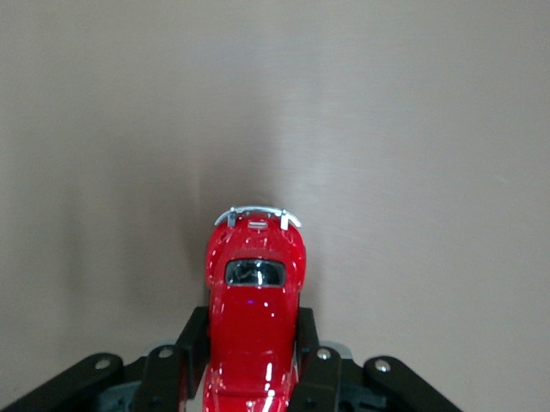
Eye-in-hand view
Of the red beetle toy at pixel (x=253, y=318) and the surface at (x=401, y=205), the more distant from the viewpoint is the surface at (x=401, y=205).
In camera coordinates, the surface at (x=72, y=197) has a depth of 16.9 cm.
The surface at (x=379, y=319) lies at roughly 19.3 cm from the camera.
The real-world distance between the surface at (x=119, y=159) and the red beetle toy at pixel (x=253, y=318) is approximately 10.6 cm.
